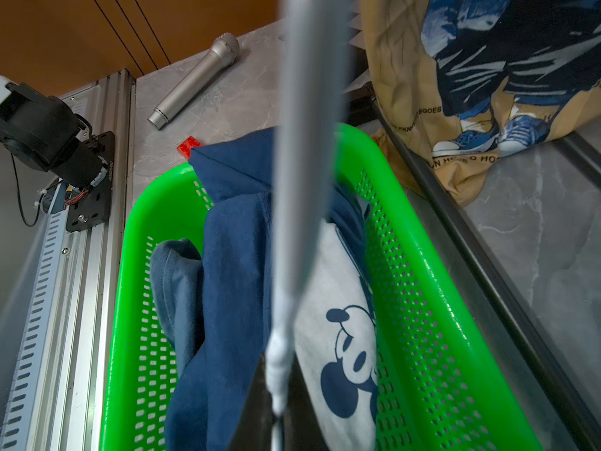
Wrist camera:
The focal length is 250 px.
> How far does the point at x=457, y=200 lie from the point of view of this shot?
30.8 centimetres.
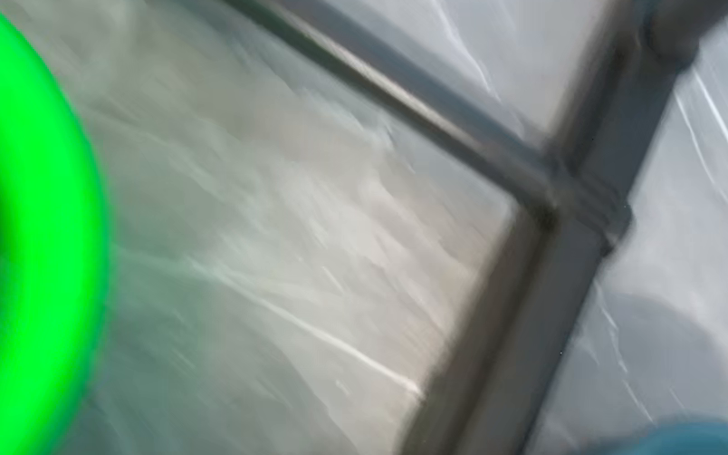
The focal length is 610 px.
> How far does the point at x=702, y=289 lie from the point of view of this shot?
25.7 centimetres.
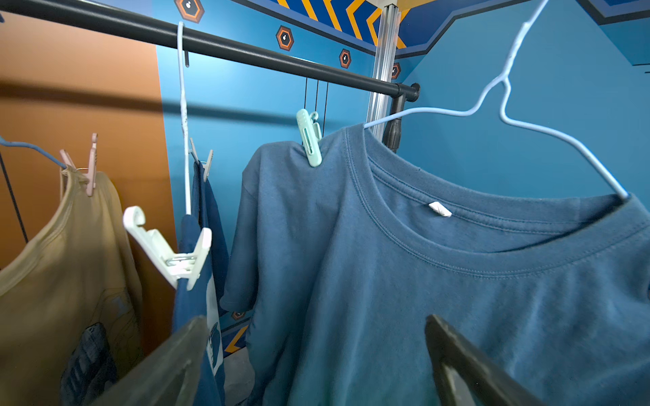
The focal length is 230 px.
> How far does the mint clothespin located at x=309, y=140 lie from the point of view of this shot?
23.0 centimetres.
